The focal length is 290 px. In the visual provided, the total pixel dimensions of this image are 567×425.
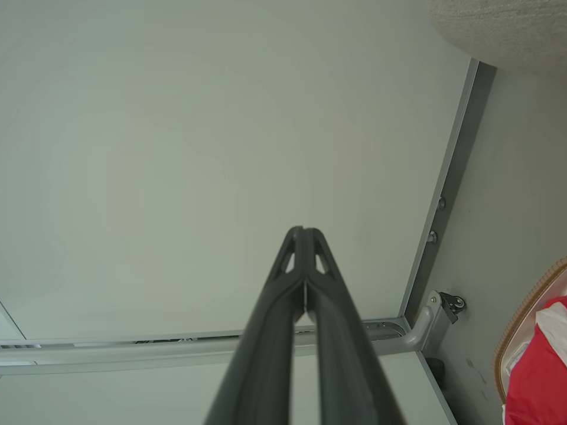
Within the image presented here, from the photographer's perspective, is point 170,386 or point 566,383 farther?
point 170,386

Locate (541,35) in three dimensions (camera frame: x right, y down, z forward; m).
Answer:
(0.169, -0.116, 0.173)

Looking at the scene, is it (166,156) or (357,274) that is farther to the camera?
(357,274)

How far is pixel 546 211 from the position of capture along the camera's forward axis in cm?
47.6

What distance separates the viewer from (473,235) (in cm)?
66.4

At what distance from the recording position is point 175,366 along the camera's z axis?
743mm

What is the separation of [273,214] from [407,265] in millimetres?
418

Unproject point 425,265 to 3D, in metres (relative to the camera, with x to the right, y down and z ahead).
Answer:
(0.438, 0.165, 0.871)

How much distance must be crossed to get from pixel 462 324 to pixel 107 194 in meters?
0.906

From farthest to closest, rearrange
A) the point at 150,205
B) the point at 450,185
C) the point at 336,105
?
the point at 450,185
the point at 150,205
the point at 336,105

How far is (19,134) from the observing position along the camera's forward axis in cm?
57.2

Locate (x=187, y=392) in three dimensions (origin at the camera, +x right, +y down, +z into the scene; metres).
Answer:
(-0.227, 0.428, 0.687)

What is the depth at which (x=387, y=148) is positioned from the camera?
0.632m

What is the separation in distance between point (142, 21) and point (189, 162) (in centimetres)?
26.5

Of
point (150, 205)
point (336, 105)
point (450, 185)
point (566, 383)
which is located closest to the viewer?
point (566, 383)

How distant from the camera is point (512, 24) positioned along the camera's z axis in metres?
0.189

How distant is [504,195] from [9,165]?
40.21 inches

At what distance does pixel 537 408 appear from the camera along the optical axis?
0.297 m

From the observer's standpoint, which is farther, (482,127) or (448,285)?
(448,285)

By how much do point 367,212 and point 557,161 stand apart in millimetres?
373

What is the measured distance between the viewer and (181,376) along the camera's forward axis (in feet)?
2.357

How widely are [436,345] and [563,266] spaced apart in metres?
0.613

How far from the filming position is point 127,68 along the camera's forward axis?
53.6cm
